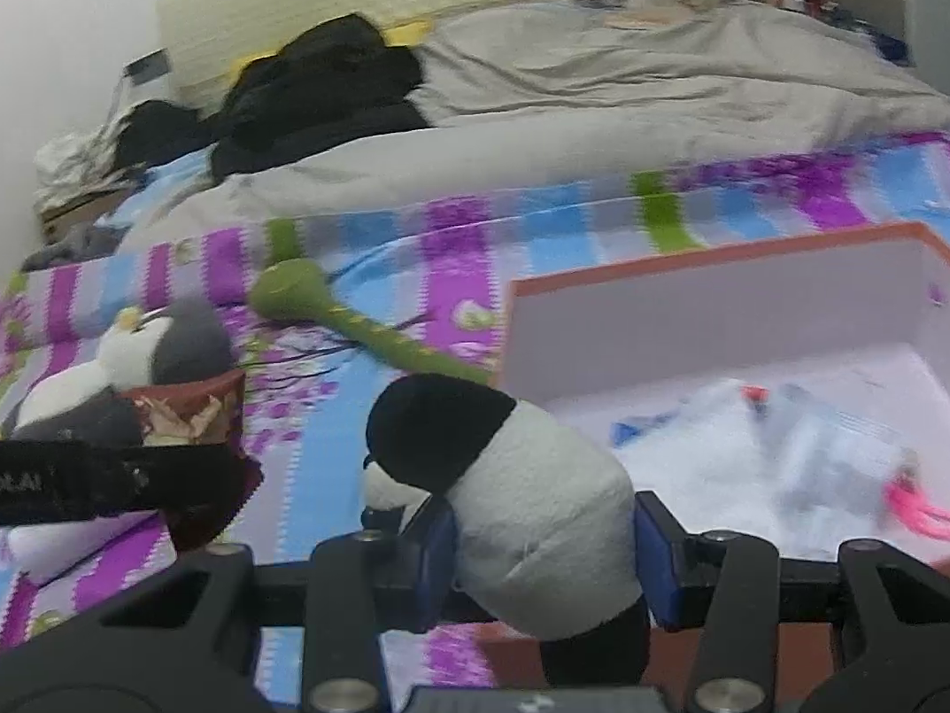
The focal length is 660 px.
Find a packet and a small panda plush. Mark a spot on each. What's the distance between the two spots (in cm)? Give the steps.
Packet: pixel (197, 414), depth ≈ 19.4 cm
Small panda plush: pixel (521, 494), depth ≈ 13.7 cm
Offset in the image plane ≈ 10.8 cm
Depth offset = 19.4 − 13.7 = 5.7 cm
Total distance = √(offset in the image plane² + depth offset²) = √(10.8² + 5.7²) = 12.2 cm
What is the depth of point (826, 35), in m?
1.15
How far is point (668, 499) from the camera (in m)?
0.36
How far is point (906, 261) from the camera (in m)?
0.47
